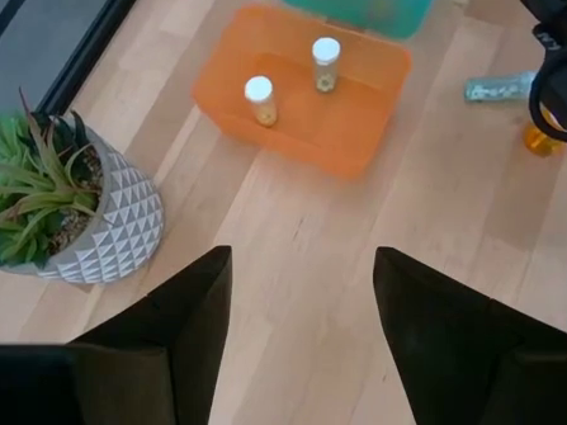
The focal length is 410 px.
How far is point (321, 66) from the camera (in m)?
0.409
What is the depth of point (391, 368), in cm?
36.8
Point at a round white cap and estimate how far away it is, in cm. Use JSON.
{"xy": [259, 84], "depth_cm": 39.5}
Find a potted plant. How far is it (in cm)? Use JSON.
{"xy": [56, 207], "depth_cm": 29.5}
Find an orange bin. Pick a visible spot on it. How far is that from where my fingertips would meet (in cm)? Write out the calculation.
Where the fingertips would meet: pixel (302, 272), depth: about 11.0 cm
Orange bin: pixel (327, 131), depth: about 44.1 cm
Ahead = object depth - fingertip depth = 44.1 - 11.0 = 33.1 cm
Right of the fingertips: about 5.8 cm
Down from the fingertips: about -9.3 cm
Total distance = sqrt(ahead^2 + right^2 + down^2) = sqrt(33.1^2 + 5.8^2 + (-9.3)^2) = 34.9 cm
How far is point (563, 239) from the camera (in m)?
0.379
